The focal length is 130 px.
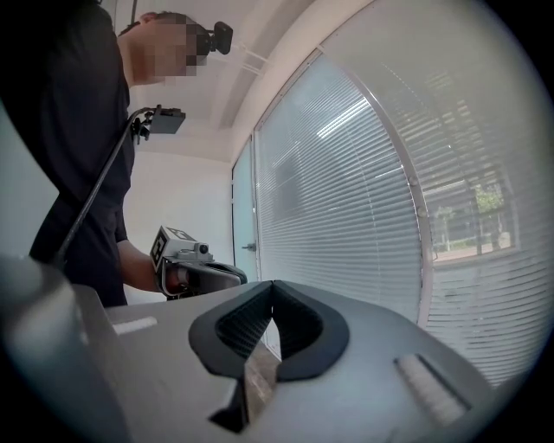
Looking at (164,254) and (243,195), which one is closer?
(164,254)

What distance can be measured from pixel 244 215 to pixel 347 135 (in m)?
1.222

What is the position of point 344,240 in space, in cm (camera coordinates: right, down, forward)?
(29.6, 9.2, 50.6)

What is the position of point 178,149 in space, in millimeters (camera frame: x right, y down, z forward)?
(-1695, -1243, 1854)

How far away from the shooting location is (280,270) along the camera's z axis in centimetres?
88.3

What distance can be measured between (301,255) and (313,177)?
1.422 feet

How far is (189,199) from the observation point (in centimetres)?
178.4

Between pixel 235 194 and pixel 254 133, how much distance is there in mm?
880

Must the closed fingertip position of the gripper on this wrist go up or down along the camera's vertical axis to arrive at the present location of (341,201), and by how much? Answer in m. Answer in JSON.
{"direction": "up", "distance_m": 0.131}

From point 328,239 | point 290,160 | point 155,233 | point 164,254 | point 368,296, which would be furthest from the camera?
point 155,233

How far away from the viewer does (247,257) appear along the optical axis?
1.348 m

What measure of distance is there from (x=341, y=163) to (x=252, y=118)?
142.8 centimetres

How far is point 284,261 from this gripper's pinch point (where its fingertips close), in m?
0.778

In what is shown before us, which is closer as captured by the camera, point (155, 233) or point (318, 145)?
point (318, 145)

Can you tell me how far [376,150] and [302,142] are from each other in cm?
45.0

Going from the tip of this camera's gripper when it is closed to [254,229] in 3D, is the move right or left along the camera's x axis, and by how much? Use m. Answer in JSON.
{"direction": "left", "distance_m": 0.177}

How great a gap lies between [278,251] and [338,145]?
28.93 inches

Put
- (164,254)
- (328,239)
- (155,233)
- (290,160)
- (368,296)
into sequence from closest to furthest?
(164,254) < (368,296) < (328,239) < (290,160) < (155,233)

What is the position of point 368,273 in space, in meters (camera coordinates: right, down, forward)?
(0.352, 0.205, 0.407)

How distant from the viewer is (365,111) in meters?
0.385

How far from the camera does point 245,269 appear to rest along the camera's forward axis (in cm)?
139.7

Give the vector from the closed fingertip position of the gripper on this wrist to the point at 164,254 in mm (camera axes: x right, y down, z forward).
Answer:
(-182, 8, 75)

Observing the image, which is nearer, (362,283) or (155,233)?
(362,283)

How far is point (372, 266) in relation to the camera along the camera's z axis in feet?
1.304

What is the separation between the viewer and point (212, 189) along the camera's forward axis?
6.446ft

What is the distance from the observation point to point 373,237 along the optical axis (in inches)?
15.96

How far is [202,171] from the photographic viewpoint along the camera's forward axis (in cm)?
195.6
